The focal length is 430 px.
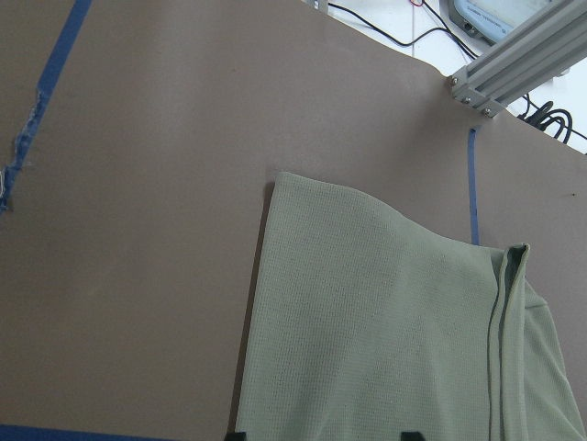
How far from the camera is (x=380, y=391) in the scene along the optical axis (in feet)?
1.07

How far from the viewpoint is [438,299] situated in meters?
0.39

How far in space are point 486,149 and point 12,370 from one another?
19.14 inches

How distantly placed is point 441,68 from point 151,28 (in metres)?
0.51

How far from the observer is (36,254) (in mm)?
251

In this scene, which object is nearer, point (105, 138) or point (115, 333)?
point (115, 333)

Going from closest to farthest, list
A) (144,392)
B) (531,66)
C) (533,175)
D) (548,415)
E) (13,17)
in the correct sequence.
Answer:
(144,392) < (13,17) < (548,415) < (531,66) < (533,175)

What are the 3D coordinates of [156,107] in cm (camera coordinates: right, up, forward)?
(-10.2, 8.5, 31.7)

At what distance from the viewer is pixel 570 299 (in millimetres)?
478

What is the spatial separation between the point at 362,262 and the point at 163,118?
19.4 cm

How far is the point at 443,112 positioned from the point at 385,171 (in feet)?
0.42

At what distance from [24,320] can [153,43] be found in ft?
0.72

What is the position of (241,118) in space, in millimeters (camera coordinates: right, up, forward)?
(-43, 86, 349)

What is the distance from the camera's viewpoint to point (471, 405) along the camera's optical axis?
36.5 centimetres

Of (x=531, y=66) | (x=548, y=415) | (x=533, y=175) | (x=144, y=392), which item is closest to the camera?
(x=144, y=392)

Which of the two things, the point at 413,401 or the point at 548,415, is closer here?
the point at 413,401

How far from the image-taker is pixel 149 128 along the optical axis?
0.31 metres

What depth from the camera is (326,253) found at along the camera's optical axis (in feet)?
1.13

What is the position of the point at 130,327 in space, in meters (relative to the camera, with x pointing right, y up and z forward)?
(-0.100, -0.064, 0.262)

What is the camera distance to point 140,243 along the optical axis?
0.920 ft

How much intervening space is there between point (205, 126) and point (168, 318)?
0.15 m

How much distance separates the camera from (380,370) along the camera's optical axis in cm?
33.3

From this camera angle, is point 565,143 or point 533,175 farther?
point 565,143
